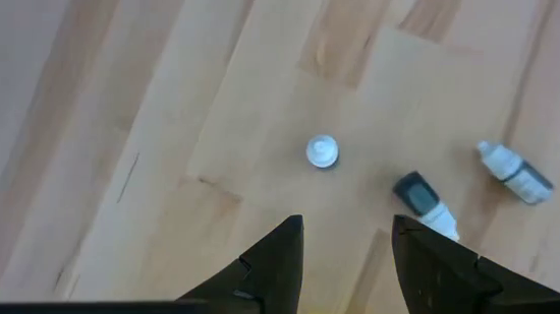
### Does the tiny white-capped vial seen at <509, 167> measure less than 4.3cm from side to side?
Yes.

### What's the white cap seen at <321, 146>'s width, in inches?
0.6

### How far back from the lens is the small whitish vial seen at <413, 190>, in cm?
19.5

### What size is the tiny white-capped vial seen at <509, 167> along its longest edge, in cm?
4.9

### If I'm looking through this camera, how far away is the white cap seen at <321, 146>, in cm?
17.3

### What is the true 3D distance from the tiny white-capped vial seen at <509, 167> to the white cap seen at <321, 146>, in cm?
11.4

